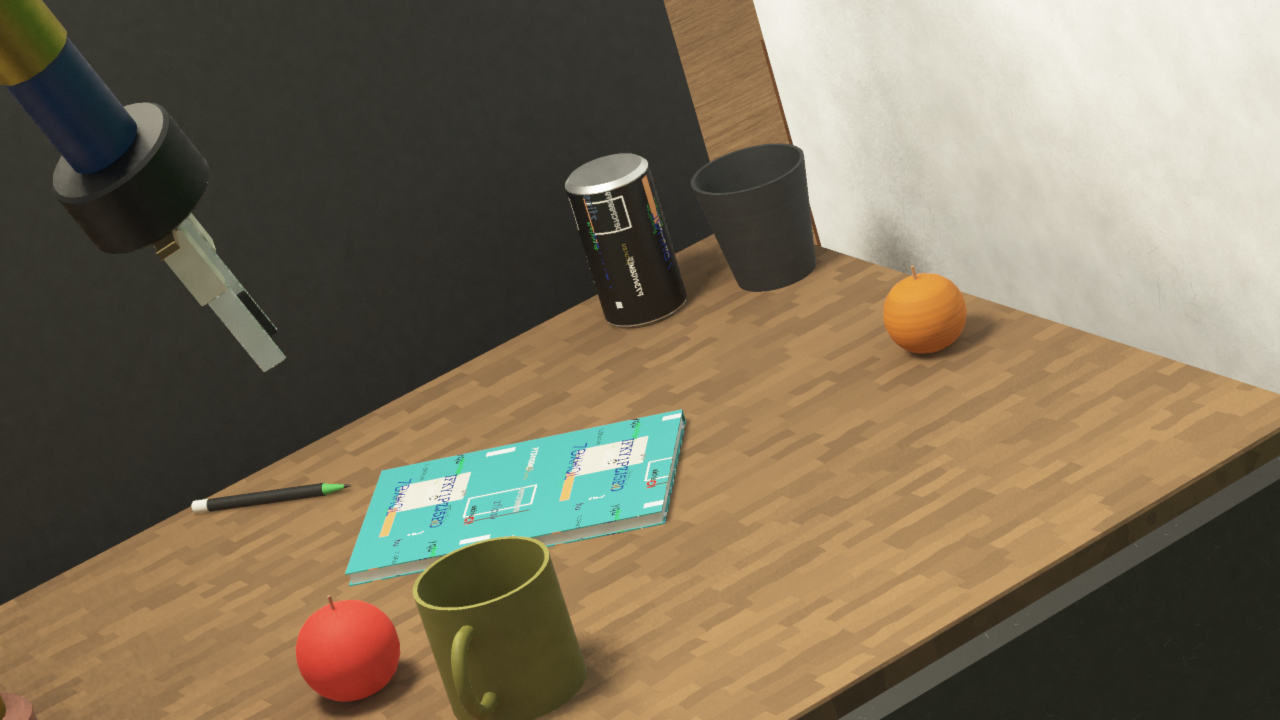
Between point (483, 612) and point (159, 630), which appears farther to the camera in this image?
point (159, 630)

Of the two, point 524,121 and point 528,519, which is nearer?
point 528,519

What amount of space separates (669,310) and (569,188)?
0.12m

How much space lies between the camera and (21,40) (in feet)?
6.46

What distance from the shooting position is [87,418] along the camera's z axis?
2774 mm

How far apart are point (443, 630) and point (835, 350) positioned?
0.51m

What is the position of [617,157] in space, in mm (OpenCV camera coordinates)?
(-17, -156, 2852)

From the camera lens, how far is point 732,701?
7.531 ft

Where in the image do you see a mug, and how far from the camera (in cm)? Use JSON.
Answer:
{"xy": [500, 630], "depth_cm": 231.8}

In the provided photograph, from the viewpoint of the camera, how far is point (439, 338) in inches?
115.06

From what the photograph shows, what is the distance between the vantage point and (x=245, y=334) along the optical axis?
6.907ft

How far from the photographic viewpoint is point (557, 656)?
234.3 centimetres

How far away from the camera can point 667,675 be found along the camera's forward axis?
234.8cm

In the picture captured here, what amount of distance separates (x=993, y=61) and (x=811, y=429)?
319 millimetres

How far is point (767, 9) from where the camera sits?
9.723 feet

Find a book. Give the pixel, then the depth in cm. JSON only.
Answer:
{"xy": [521, 495], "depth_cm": 262.1}

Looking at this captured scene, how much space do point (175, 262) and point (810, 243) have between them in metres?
0.89

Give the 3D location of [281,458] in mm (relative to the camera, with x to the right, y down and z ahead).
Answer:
(-277, 76, 2869)

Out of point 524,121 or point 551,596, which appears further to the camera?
point 524,121
